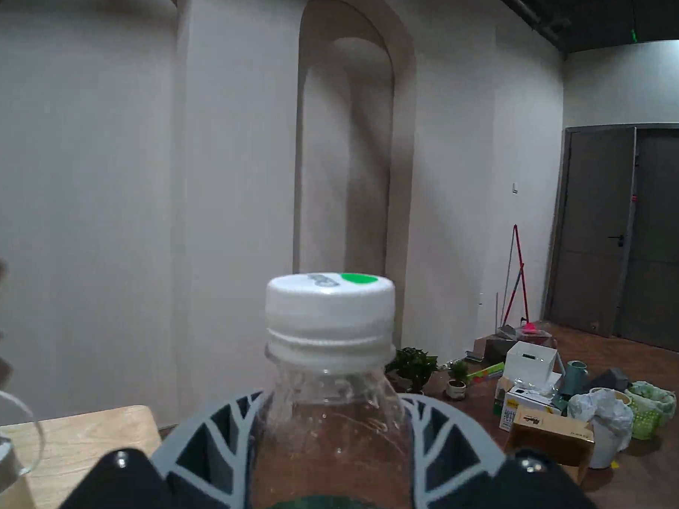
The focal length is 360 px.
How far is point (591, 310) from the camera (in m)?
3.606
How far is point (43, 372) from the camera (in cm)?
131.4
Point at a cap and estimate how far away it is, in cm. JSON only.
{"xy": [330, 304], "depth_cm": 8.5}
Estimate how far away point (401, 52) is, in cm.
203.9
